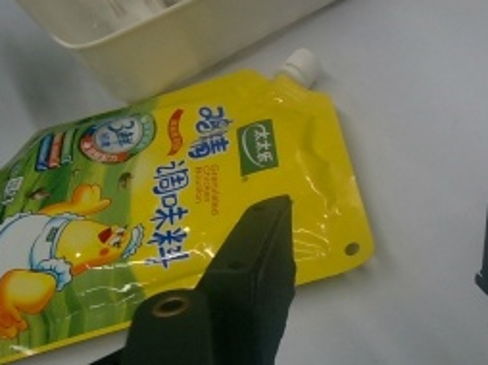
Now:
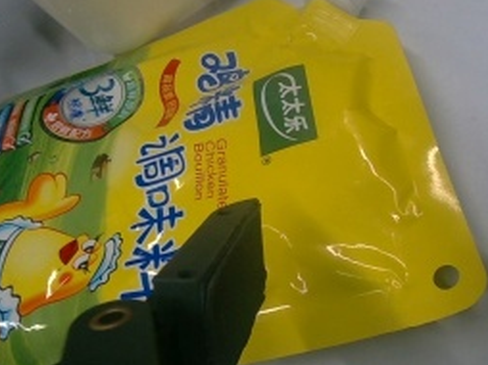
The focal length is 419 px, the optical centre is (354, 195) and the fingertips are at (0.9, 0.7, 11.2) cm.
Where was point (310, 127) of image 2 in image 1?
[274, 159]
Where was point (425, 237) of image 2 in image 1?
[342, 227]
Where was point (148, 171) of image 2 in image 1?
[162, 184]
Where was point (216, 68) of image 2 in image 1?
[209, 117]
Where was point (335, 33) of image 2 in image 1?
[293, 99]
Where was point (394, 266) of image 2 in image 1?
[322, 243]
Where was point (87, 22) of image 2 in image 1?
[115, 79]
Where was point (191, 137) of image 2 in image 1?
[193, 162]
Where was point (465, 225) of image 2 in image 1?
[366, 221]
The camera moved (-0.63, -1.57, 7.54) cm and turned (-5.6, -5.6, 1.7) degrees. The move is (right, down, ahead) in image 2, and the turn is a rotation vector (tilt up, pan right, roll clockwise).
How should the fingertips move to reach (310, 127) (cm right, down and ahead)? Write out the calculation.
Same point in image 1: (274, 159)
Lens distortion: small
Corrected for the turn = (274, 159) rotated by (5.6, 5.6, -1.7) degrees = (313, 120)
Disparity in y = 120 - 127 = -7 px, too small to triangulate
Depth ≈ 13.1 cm
Right of the camera = (x - centre x) × depth / focal length = (310 - 354) × 13.1 / 419 = -1.4 cm
Down from the camera = (y - centre y) × depth / focal length = (127 - 195) × 13.1 / 419 = -2.1 cm
Offset = (right, down, depth) - fingertips = (-1.4, -2.1, 13.1) - (0.9, 0.7, 11.2) = (-2.3, -2.8, 1.9) cm
Is that point where the fingertips would close? no
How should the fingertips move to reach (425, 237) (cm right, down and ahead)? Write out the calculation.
Same point in image 1: (342, 227)
Lens distortion: small
Corrected for the turn = (342, 227) rotated by (5.6, 5.6, -1.7) degrees = (383, 186)
Disparity in y = 186 - 237 = -51 px
Pixels from centre = 186 - 195 = -9 px
Depth = (focal length × move down - pixels from centre × move ahead) / disparity = (419 × (-1.57) - (-9) × 7.54) / (-51) = (-657.83 - (-67.86)) / (-51) = -589.97 / (-51) = 11.6 cm
Right of the camera = (x - centre x) × depth / focal length = (425 - 354) × 11.6 / 419 = 2.0 cm
Down from the camera = (y - centre y) × depth / focal length = (237 - 195) × 11.6 / 419 = 1.2 cm
Offset = (right, down, depth) - fingertips = (2.0, 1.2, 11.6) - (0.9, 0.7, 11.2) = (1.1, 0.5, 0.4) cm
Is that point where the fingertips would close? yes
